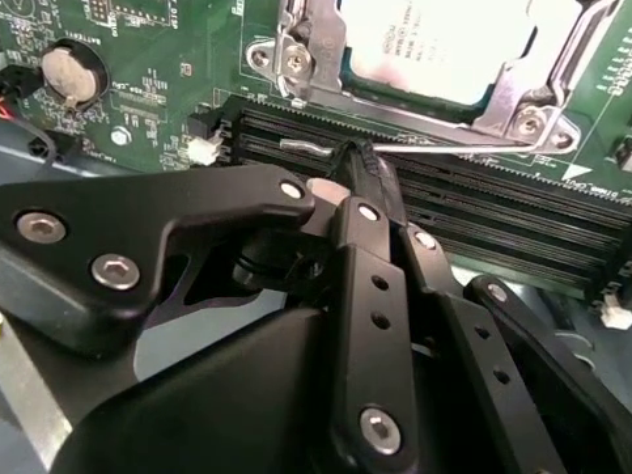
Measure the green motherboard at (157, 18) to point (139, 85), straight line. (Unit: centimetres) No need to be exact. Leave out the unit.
3

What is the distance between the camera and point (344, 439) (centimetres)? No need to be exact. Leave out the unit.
6

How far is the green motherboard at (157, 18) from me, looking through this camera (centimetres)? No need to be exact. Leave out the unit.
16

